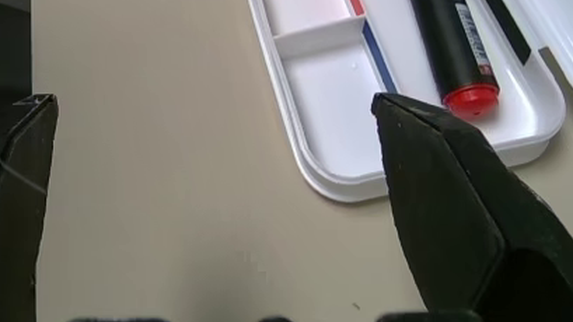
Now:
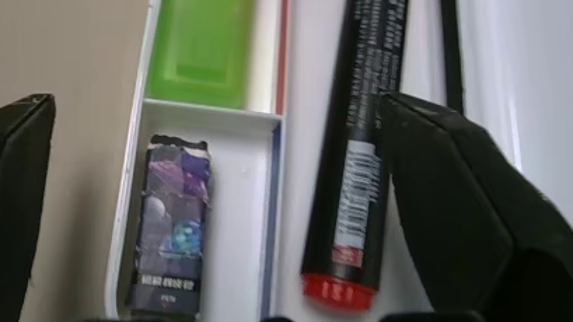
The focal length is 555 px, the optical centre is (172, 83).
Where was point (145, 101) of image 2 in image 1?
[274, 39]
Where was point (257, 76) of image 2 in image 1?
[336, 3]
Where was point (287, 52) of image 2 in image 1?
out of view
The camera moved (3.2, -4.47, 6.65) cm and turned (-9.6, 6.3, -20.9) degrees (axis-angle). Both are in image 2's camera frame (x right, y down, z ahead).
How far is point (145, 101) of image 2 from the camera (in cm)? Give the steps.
In image 1: (274, 39)
Lens distortion: small
Without the rotation = (274, 39) rotated by (9.6, -6.3, 20.9) degrees = (241, -24)
Shift in y = -24 - 101 = -125 px
Pixels from centre = -24 - 83 = -107 px
Depth = (focal length * move down - pixels from centre * move ahead) / shift = (555 * (-4.47) - (-107) * 6.65) / (-125) = (-2480.85 - (-711.55)) / (-125) = -1769.3 / (-125) = 14.2 cm
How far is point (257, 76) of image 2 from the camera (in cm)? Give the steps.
In image 1: (336, 3)
Lens distortion: small
Without the rotation = (336, 3) rotated by (9.6, -6.3, 20.9) degrees = (311, -35)
Shift in y = -35 - 76 = -111 px
Pixels from centre = -35 - 83 = -118 px
Depth = (focal length * move down - pixels from centre * move ahead) / shift = (555 * (-4.47) - (-118) * 6.65) / (-111) = (-2480.85 - (-784.7)) / (-111) = -1696.15 / (-111) = 15.3 cm
